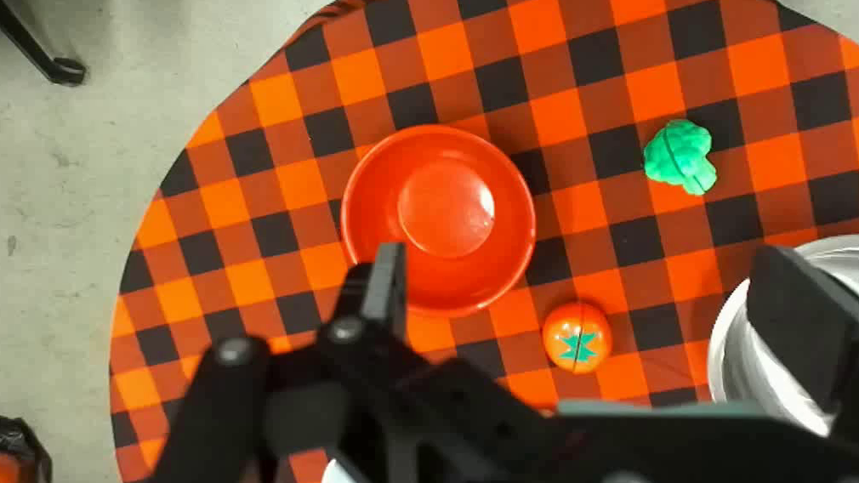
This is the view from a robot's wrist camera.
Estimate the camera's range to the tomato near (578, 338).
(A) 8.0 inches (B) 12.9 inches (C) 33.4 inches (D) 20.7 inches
D
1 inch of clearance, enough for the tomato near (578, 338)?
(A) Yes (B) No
B
